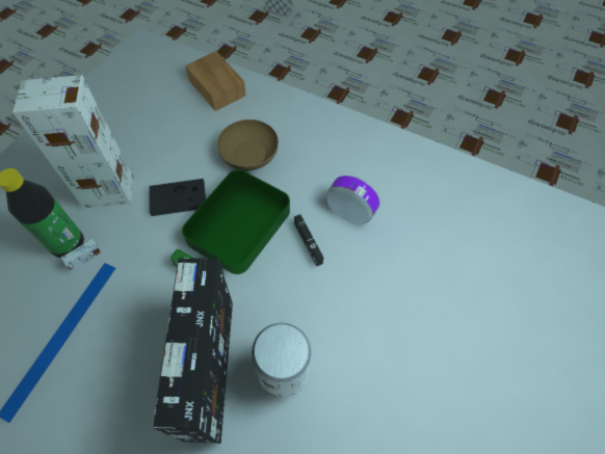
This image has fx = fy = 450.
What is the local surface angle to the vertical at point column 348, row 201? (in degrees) 0
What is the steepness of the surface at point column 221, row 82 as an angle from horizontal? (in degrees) 0
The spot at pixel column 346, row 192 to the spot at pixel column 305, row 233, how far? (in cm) 9.4
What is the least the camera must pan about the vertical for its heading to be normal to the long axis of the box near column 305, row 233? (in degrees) 65
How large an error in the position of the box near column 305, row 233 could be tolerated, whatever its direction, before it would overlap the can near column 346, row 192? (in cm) 4.9
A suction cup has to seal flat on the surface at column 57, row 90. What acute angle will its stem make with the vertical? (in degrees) 0
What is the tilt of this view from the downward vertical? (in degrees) 31
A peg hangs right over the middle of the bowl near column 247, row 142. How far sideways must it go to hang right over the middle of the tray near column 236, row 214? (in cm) 15.3
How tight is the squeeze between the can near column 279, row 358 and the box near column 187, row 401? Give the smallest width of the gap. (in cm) 4.4
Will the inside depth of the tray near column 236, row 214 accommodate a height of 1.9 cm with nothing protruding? Yes.
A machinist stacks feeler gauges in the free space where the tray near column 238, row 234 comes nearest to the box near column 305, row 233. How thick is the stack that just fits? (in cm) 1.7
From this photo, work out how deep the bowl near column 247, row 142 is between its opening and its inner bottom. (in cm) 3.3
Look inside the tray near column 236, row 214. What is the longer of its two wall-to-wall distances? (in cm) 15.6
